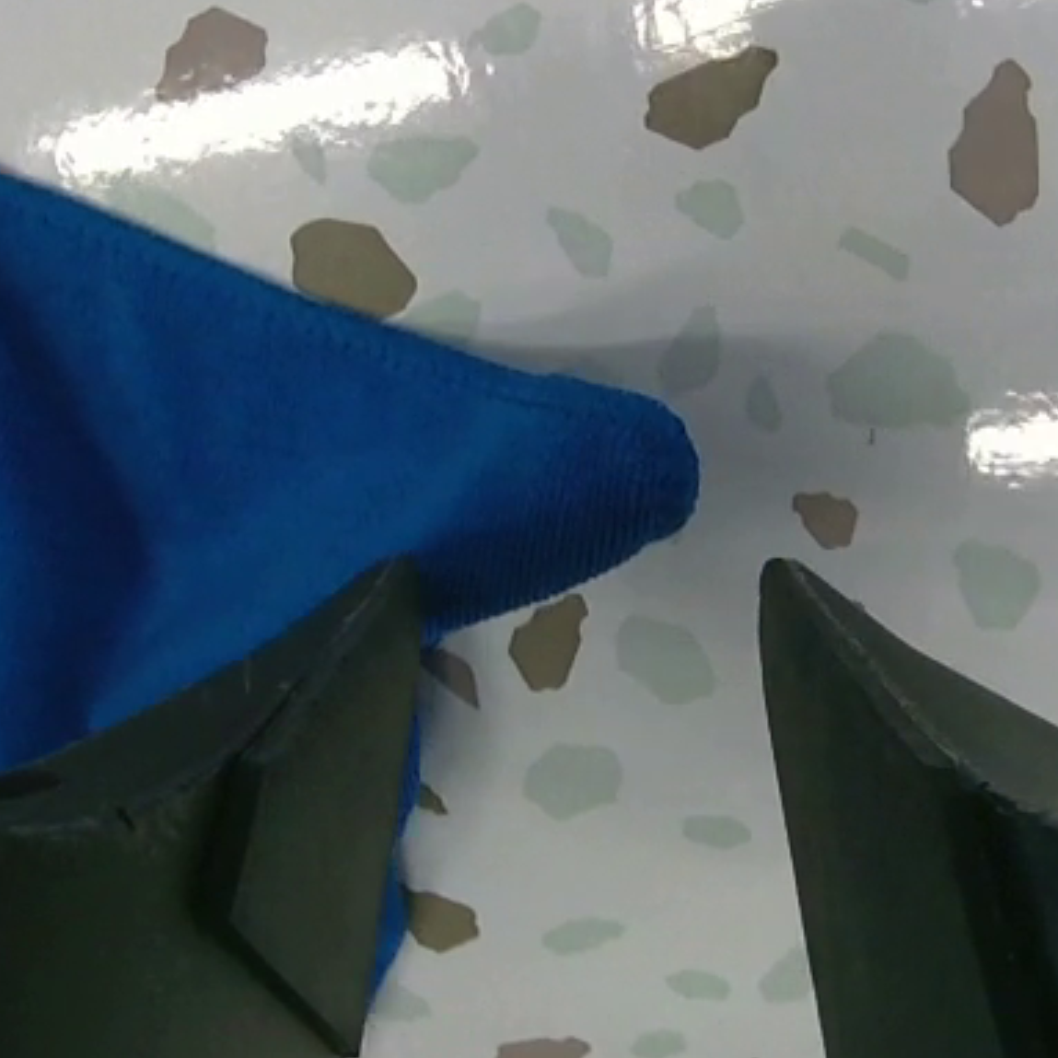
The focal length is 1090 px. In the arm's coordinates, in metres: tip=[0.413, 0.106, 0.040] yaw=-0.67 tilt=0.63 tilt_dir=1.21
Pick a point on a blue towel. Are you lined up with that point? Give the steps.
Blue towel: pixel (31, 459)
Where the gripper would land if lowered vertically: (599, 564)
Error right in the image ≈ -0.096 m
Error up in the image ≈ 0.010 m
Image right, in the arm's axes = (cos(yaw), sin(yaw)) = (cos(-0.67), sin(-0.67)) = (0.784, -0.621)
Image up, in the arm's axes = (-sin(yaw), cos(yaw)) = (0.621, 0.784)
Move = error right · image right + error up · image up = -0.096 · (0.784, -0.621) + 0.010 · (0.621, 0.784) = (-0.069, 0.067) m
Target = tip + move = (0.413, 0.106) + (-0.069, 0.067) = (0.344, 0.173) m
Length of the move = √((-0.069)² + 0.067²) = 0.096 m
Lined up (within 0.02 m)? 0.096 ≥ 0.02, so no
